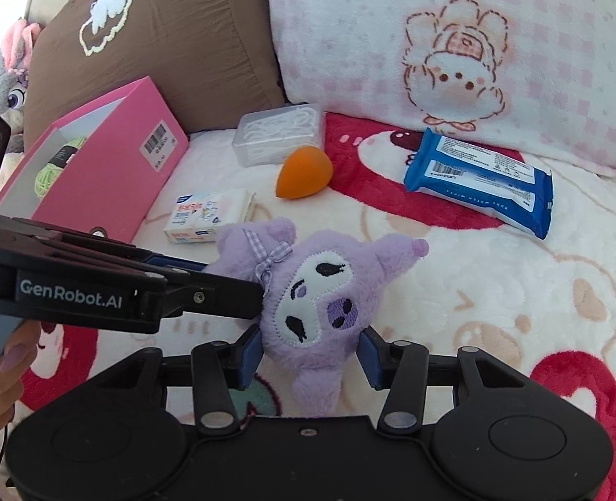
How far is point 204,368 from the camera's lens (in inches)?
3.15

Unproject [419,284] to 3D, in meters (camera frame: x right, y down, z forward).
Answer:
(0.074, 0.023, 0.197)

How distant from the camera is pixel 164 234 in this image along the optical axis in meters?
0.285

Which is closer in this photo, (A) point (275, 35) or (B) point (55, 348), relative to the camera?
(B) point (55, 348)

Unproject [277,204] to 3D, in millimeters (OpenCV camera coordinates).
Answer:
(-26, -40, 267)

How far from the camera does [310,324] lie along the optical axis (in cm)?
13.2

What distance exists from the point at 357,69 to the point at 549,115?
191mm

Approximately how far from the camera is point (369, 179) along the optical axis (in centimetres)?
26.0

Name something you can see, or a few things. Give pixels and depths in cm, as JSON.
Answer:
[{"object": "plush toy", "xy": [315, 293], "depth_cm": 13.3}, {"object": "pink file box", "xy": [98, 156], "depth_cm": 23.4}, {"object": "sponge", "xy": [304, 172], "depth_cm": 24.8}, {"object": "blanket", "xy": [498, 306], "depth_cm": 17.4}, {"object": "brown cushion", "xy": [165, 43], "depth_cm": 26.9}]

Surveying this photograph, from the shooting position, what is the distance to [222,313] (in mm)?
131

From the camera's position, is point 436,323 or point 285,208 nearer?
point 436,323

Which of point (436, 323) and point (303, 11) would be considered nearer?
point (436, 323)

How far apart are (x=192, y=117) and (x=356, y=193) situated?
242mm

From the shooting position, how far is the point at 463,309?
18.0 centimetres

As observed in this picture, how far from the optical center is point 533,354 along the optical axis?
0.150 metres

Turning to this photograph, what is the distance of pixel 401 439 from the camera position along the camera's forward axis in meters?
0.049

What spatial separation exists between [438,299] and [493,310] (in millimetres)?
40
